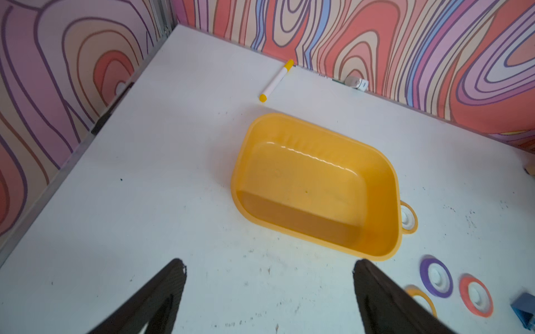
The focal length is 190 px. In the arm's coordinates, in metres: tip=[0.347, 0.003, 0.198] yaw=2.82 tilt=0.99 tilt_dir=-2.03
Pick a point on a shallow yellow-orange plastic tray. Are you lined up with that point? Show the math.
Shallow yellow-orange plastic tray: pixel (315, 184)
Where the gripper would land if lowered vertically: (239, 273)
Offset right in the picture ~ 0.124 m
Offset up in the picture ~ 0.130 m
Picture right, in the arm's axes = (cos(yaw), sin(yaw)) = (cos(2.82), sin(2.82)) = (-0.949, 0.316)
Picture up, in the arm's axes = (-sin(yaw), cos(yaw)) = (-0.316, -0.949)
Move = offset right * picture right + offset up * picture up = 0.124 * (-0.949, 0.316) + 0.130 * (-0.316, -0.949) = (-0.159, -0.084) m
New position = tip + move = (0.347, 0.003) + (-0.159, -0.084) = (0.188, -0.081) m
Length of the move = sqrt((-0.159)**2 + (-0.084)**2) = 0.180 m
Lined up (within 0.02 m)? 0.180 >= 0.02, so no
